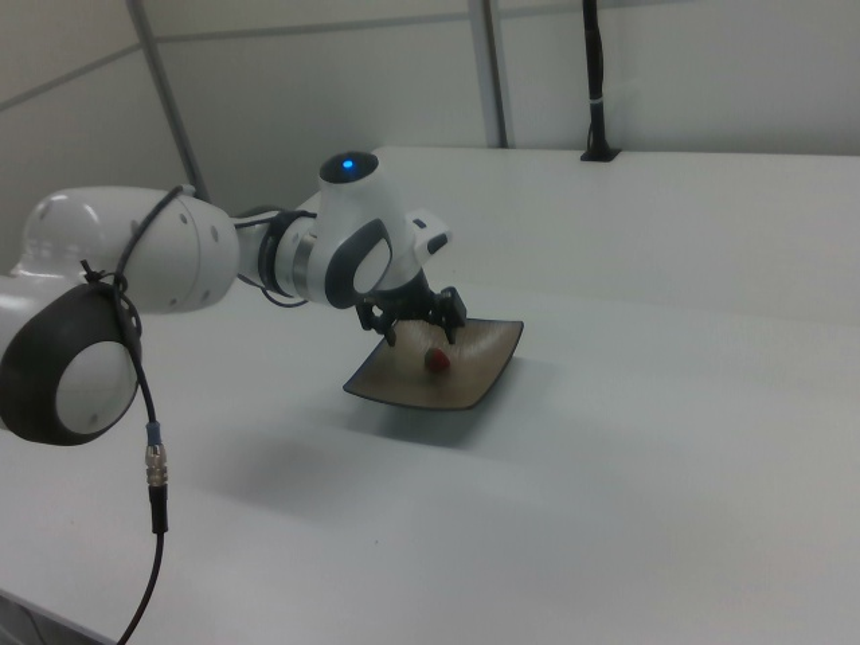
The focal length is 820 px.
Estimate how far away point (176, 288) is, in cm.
68.9
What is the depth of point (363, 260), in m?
0.91
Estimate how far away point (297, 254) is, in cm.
91.1
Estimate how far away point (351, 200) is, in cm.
91.0
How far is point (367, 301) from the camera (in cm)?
112.9
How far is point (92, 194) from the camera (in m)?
0.64
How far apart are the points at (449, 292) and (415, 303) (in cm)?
5.2
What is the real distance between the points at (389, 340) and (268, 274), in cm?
28.9
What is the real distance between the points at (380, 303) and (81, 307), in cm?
53.4
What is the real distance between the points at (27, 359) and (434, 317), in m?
0.64
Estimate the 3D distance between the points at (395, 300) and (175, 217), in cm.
42.1
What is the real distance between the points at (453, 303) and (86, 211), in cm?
56.2
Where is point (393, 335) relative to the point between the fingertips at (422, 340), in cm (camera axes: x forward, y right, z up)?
0.5, -4.3, 0.8
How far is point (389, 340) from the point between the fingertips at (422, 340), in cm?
4.9
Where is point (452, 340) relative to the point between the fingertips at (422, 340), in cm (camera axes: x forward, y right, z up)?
-2.9, 4.2, 0.1
